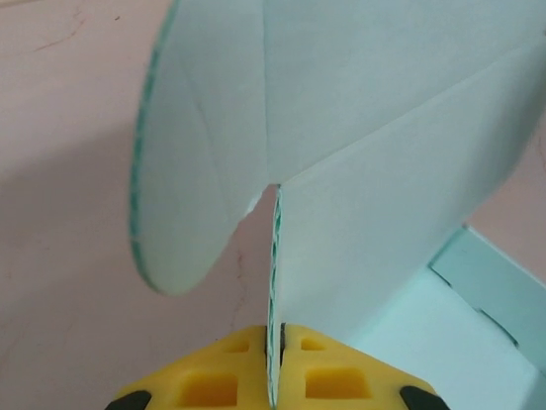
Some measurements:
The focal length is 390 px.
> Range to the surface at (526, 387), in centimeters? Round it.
20
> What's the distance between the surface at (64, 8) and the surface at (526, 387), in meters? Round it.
0.44
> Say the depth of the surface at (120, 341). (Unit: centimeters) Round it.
18
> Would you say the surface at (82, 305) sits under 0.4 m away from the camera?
yes
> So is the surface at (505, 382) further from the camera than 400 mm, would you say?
no
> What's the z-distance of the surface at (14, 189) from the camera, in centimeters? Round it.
22
